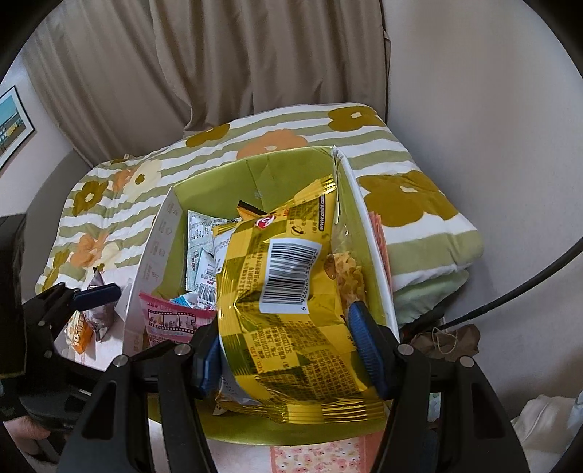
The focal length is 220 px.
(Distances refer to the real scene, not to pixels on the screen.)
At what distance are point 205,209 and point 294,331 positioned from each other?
29.5 cm

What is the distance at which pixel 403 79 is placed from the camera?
2.447ft

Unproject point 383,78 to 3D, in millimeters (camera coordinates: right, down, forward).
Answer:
(503, -922, 883)

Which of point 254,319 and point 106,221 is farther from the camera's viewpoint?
point 106,221

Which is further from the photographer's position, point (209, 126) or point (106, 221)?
point (209, 126)

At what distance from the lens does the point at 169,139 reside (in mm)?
1247

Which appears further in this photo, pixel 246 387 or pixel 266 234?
pixel 266 234

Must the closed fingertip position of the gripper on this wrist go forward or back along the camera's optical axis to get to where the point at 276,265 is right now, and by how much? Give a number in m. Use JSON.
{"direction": "back", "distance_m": 0.041}

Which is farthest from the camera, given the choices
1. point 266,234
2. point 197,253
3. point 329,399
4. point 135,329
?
point 197,253

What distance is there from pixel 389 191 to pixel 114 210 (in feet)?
4.134

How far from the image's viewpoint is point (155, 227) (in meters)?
0.256

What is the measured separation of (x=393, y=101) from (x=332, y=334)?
130.9 centimetres

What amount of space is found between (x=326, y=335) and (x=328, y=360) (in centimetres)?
1.1

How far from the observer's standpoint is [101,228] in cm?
84.6

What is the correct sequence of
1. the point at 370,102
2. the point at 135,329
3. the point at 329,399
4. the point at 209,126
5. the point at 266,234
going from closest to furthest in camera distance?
the point at 329,399, the point at 266,234, the point at 135,329, the point at 370,102, the point at 209,126

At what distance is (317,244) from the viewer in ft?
0.299

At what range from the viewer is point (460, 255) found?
39.1 centimetres

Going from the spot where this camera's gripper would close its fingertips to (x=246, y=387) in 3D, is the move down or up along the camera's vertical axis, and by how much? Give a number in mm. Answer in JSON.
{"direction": "down", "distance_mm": 18}

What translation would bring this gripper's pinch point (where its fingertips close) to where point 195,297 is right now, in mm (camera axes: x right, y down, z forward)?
(-114, 23, 110)

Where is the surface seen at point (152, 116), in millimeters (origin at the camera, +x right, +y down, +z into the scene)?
(-923, -863, 1069)

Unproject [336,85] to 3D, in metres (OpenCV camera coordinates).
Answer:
(0.262, -0.939, 1.028)

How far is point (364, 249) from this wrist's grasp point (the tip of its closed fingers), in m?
0.091

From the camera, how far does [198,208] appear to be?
0.321m

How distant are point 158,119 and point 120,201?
2.048 ft

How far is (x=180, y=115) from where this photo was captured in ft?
3.679

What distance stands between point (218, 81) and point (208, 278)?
1.214m

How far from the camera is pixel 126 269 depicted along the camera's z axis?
0.401 metres
